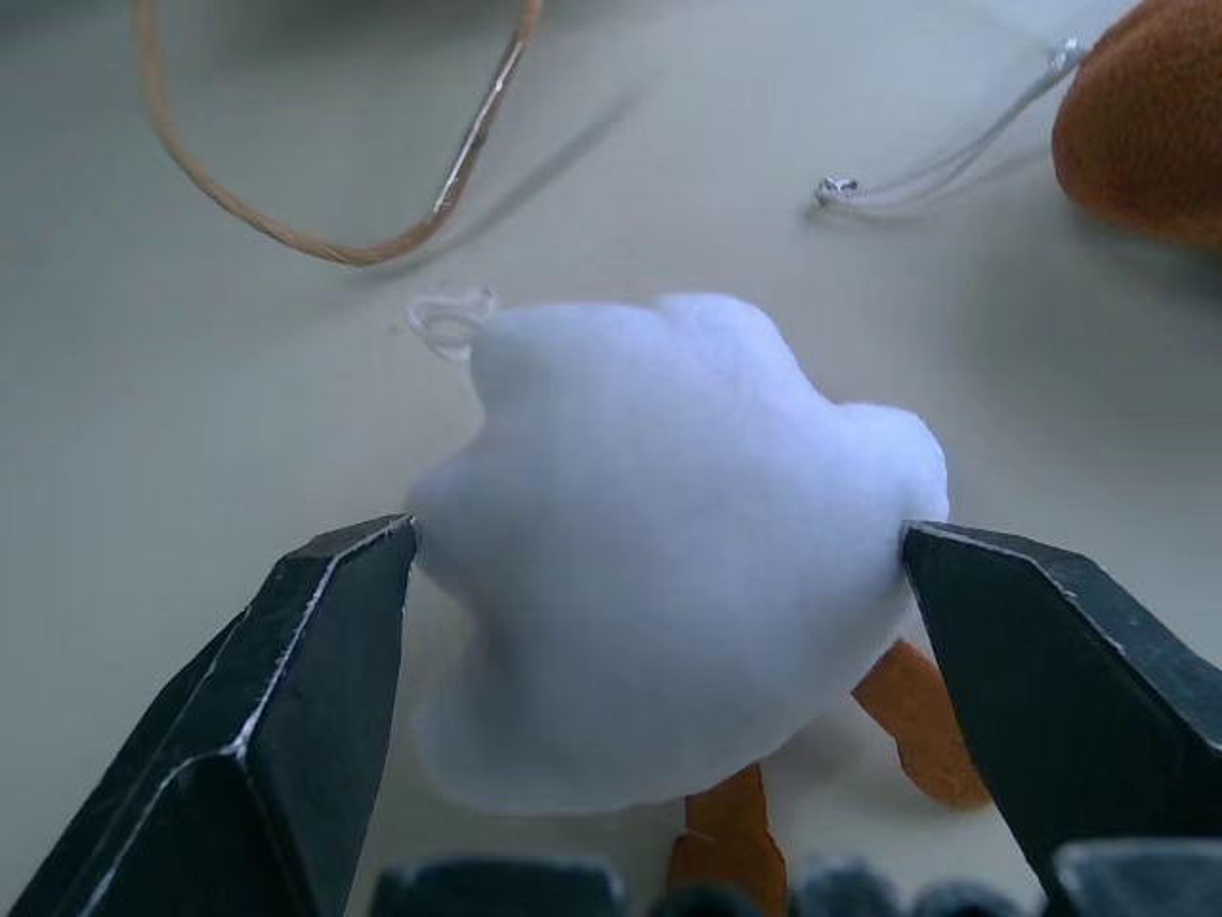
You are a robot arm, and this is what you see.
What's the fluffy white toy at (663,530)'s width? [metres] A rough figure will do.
Approximately 0.06 metres.

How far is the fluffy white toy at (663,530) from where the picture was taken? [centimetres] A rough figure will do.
9 centimetres.

